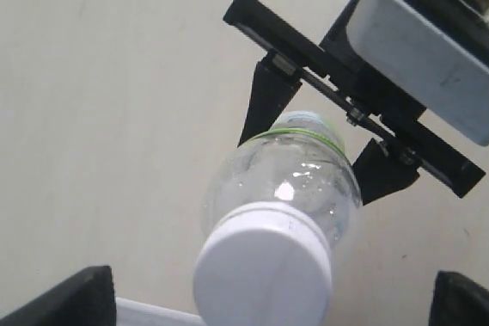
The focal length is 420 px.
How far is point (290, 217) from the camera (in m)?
0.130
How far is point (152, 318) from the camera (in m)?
0.337
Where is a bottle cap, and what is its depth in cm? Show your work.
Position in the image: (262, 279)
Endpoints: (194, 276), (331, 276)
Size in pixels = 331 − 194 = 137 px
True size ≈ 4.1 cm
Distance from the camera = focal length × true size ÷ size in pixels = 420 × 4.1 ÷ 137 = 12.6 cm
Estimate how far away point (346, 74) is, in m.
0.215
